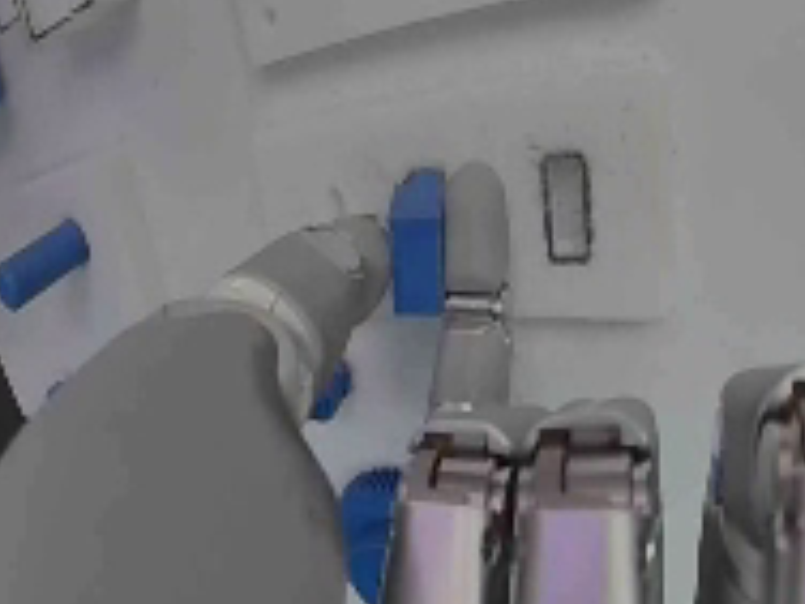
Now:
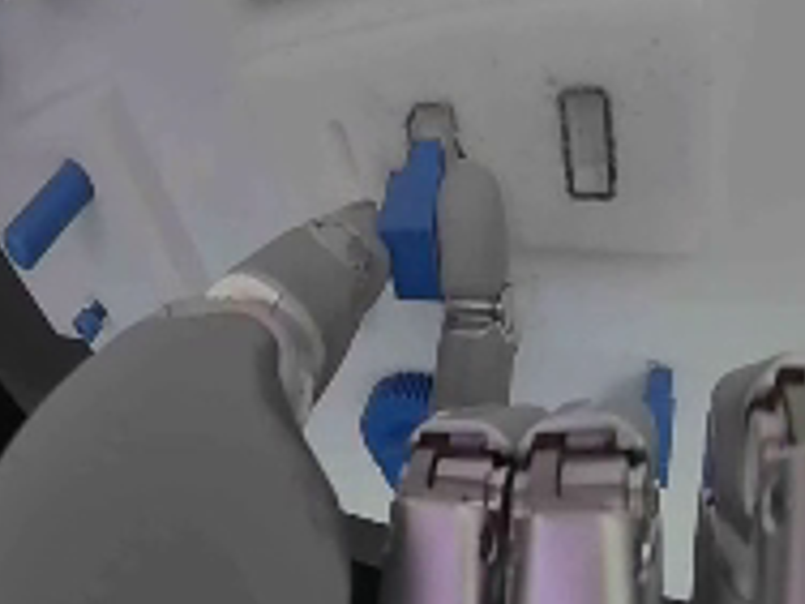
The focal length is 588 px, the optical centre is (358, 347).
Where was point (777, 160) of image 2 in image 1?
[735, 223]
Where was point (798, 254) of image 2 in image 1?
[759, 316]
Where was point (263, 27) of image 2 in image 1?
[275, 101]
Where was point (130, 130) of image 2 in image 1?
[133, 197]
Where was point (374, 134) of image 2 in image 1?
[370, 202]
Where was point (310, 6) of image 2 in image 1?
[321, 82]
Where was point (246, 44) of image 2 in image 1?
[257, 117]
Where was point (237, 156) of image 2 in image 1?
[234, 229]
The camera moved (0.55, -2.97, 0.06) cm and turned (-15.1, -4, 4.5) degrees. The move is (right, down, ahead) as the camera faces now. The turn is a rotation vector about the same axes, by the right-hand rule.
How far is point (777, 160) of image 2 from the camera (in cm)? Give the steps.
Match in image 1: (735, 223)
Lens distortion: too large to triangulate
Depth ≈ 10.5 cm
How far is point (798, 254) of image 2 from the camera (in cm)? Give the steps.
Match in image 1: (759, 316)
Lens distortion: too large to triangulate
Depth ≈ 11.3 cm
